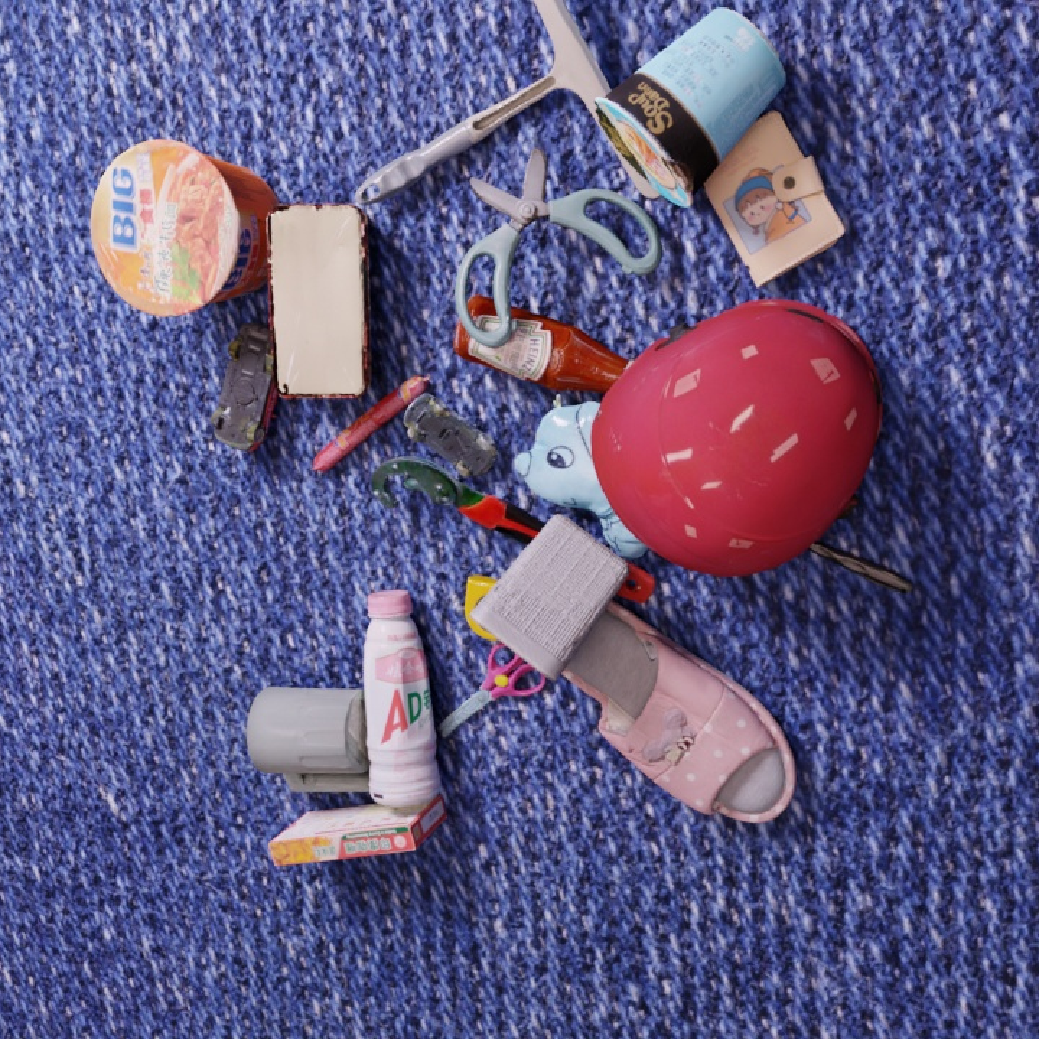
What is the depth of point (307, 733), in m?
1.24
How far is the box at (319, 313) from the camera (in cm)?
116.6
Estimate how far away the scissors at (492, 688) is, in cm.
123.5
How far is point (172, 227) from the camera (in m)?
1.14
